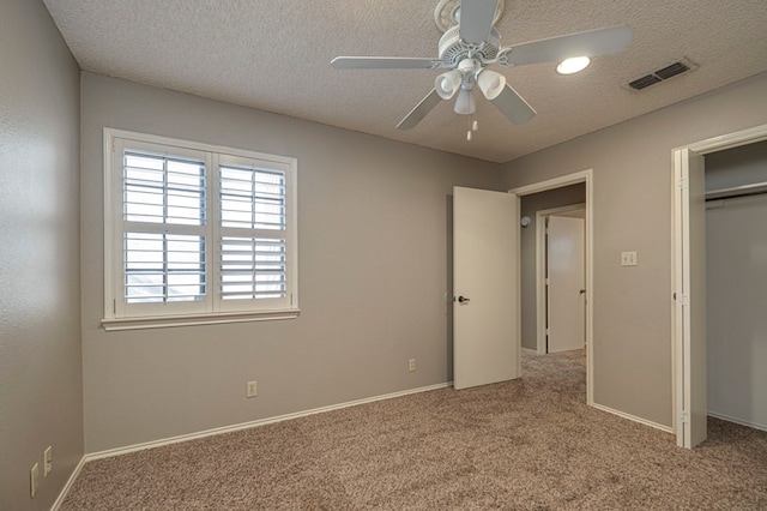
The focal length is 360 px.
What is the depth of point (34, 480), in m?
1.595
